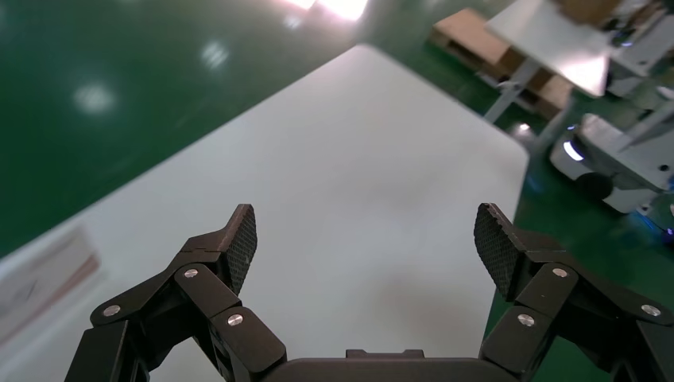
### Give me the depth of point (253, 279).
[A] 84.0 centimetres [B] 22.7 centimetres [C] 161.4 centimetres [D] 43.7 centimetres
D

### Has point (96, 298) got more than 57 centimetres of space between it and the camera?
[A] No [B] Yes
A

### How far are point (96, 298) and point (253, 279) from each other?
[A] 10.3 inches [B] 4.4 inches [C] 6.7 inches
C

